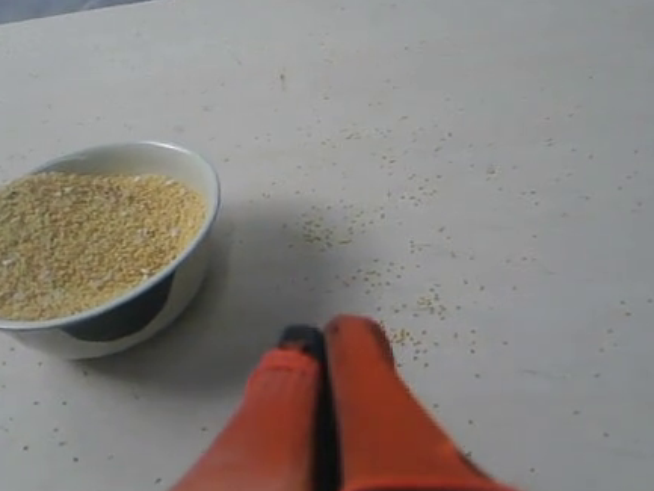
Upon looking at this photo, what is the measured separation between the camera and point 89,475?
1.029ft

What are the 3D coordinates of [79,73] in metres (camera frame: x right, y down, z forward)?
(-0.197, -0.137, 0.584)

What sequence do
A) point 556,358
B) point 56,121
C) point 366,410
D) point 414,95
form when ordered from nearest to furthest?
1. point 366,410
2. point 556,358
3. point 414,95
4. point 56,121

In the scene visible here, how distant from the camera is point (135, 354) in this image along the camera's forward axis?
0.356m

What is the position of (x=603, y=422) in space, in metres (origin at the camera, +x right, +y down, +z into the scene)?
(0.105, 0.066, 0.292)

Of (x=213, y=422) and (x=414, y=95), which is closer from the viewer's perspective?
(x=213, y=422)

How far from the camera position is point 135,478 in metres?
0.309

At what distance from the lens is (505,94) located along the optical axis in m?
0.460

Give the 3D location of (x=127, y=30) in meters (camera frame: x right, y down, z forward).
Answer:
(-0.171, -0.184, 0.626)

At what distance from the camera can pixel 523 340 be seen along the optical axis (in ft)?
1.064

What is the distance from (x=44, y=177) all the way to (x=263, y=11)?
296 millimetres

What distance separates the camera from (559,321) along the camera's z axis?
0.329 metres

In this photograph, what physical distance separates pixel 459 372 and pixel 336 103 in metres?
0.227

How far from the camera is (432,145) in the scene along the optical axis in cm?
43.5

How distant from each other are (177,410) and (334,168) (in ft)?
0.561

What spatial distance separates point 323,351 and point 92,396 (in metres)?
0.264

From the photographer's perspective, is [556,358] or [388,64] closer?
[556,358]

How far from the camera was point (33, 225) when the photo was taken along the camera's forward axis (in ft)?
1.162

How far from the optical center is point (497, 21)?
1.735 feet

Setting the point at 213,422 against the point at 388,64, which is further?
the point at 388,64

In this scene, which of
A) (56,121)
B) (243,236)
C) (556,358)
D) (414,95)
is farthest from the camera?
(56,121)

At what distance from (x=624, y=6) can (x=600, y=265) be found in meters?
0.254

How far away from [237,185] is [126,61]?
0.696ft
